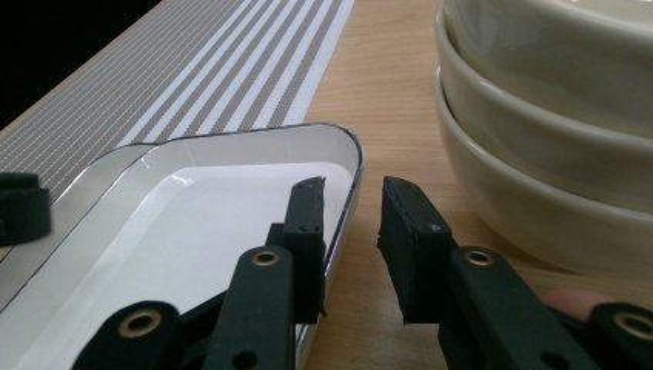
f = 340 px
[INFO] lens-to-spot at 316,91 distance: 25.1 cm.
[INFO] the spot at 553,105 distance from lens: 7.1 cm.
[INFO] depth of the spot at 210,211: 19.0 cm.
[INFO] the spot at 455,167 vs the spot at 627,227 nearer camera: The spot at 627,227.
[INFO] camera depth of the spot at 100,168: 19.8 cm.
[INFO] estimated depth of the spot at 533,191: 9.0 cm.
[INFO] the spot at 100,168–the spot at 533,191 distance: 21.9 cm.
